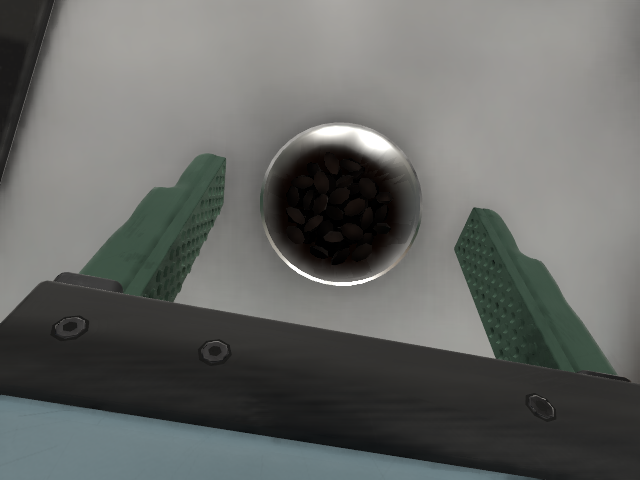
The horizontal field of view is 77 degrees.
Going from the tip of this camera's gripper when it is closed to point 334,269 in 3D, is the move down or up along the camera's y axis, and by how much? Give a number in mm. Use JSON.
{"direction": "down", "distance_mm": 24}

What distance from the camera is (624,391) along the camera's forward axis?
6.8cm

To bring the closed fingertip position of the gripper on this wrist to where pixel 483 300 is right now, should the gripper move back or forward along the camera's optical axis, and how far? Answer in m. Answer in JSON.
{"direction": "back", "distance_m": 0.024}

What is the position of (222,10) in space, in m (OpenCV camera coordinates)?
(-0.044, -0.104, 0.182)

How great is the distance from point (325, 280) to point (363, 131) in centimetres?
5.7

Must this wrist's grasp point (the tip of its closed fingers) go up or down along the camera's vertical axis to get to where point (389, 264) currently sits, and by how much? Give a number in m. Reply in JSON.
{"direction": "down", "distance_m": 0.022}

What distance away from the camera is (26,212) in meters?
0.173

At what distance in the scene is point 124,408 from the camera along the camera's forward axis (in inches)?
1.97

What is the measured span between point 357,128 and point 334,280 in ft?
0.185

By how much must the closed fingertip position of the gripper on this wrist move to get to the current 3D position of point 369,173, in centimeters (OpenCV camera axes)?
(1.1, -1.5, 1.6)

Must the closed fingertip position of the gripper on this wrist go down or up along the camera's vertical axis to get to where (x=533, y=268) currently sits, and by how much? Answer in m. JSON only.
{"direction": "down", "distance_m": 0.021}

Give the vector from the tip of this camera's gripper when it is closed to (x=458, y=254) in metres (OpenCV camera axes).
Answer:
(0.043, 0.019, 0.002)

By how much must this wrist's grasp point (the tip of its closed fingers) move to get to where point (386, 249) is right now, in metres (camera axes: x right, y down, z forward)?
(0.016, 0.017, 0.004)

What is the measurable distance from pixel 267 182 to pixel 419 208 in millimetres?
56

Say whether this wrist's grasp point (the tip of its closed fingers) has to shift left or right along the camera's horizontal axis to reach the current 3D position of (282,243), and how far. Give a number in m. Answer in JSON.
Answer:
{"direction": "left", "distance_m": 0.024}

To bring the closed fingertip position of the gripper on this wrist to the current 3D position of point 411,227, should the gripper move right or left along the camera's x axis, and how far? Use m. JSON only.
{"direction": "right", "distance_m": 0.024}

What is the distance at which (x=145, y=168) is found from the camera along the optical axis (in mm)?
177

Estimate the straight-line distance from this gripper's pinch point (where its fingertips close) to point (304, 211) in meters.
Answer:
0.020

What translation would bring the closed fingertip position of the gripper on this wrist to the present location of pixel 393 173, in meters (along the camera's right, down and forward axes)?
(0.019, -0.013, 0.006)

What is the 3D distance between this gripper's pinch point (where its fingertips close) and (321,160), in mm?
26
